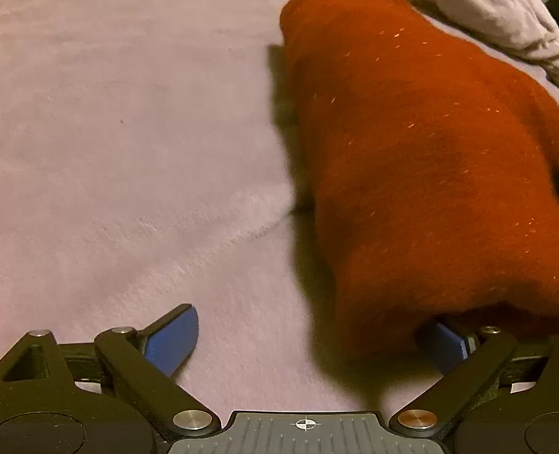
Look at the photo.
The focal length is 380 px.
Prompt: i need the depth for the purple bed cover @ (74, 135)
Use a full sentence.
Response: In camera coordinates, the purple bed cover @ (74, 135) has a depth of 20.7 cm.

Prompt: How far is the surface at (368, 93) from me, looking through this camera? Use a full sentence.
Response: In camera coordinates, the surface at (368, 93) has a depth of 16.9 cm.

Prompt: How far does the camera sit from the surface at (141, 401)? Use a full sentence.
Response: The picture puts the surface at (141, 401) at a depth of 6.8 cm.

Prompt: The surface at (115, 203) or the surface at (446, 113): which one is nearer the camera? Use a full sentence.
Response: Checking the surface at (115, 203) against the surface at (446, 113), the one with less depth is the surface at (446, 113).

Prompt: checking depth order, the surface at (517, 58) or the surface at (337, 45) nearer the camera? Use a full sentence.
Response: Comparing the surface at (517, 58) with the surface at (337, 45), the nearer to the camera is the surface at (337, 45).

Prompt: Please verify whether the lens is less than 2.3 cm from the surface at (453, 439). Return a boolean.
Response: False

